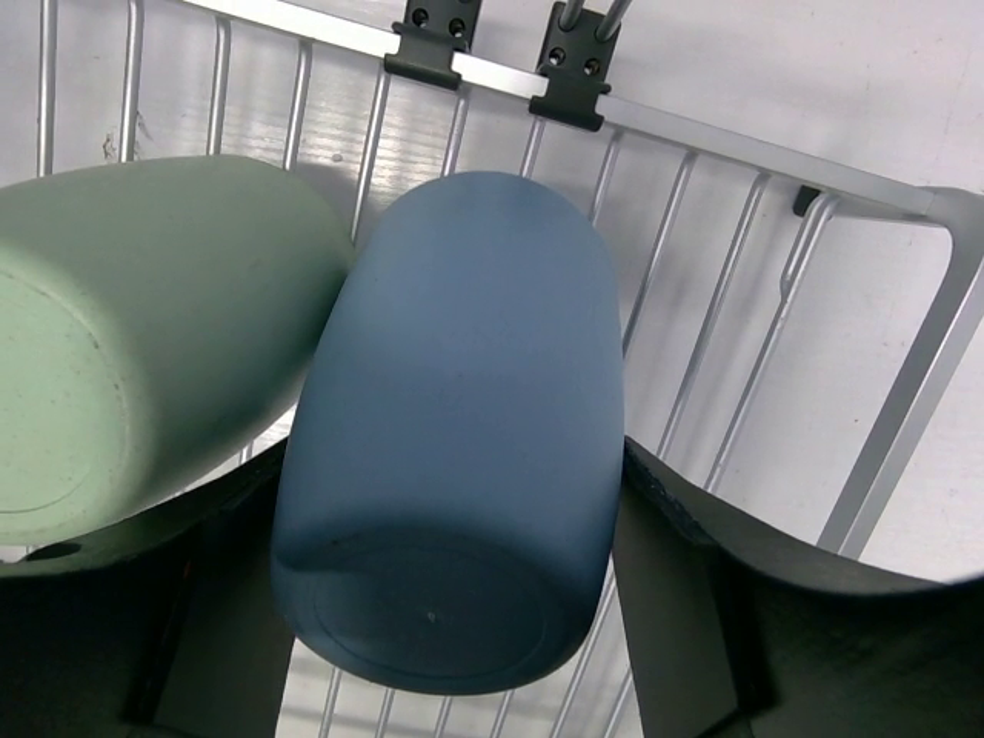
### Imagine showing someone this image flipped left-to-right; which object would they see farther right, the light blue cup or the mug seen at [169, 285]?
(A) the light blue cup (B) the mug
B

### If a vertical line swept across the image from right to left, which would it hit last: the mug or the light blue cup?
(A) the light blue cup (B) the mug
B

### Starting a slow downward pan at the top of the picture, which would a viewer see before the other: the light blue cup or the mug?
(A) the light blue cup (B) the mug
B

### After turning the picture upside down, would the light blue cup end up nearer the bottom edge than the mug?
(A) yes (B) no
B

